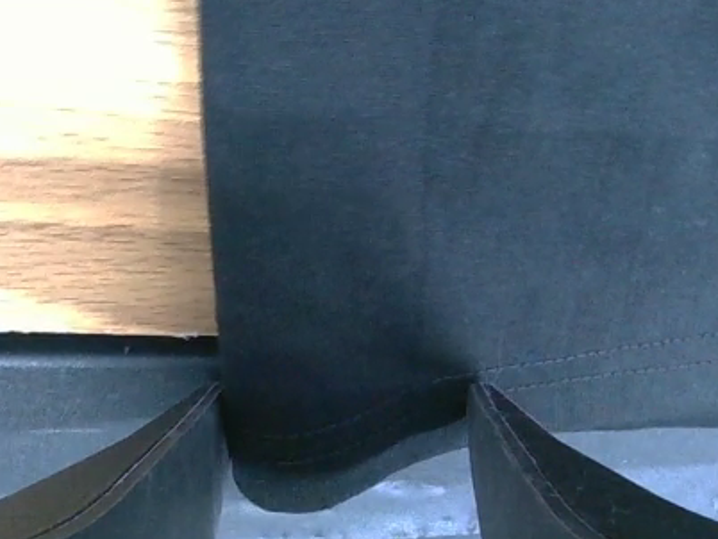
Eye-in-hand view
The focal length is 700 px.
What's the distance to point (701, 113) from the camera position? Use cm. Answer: 12.4
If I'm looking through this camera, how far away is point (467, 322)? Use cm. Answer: 14.0
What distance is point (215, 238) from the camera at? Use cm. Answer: 11.9
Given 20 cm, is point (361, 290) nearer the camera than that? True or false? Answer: True
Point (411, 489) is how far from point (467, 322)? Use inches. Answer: 2.5
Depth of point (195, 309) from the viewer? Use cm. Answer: 13.5
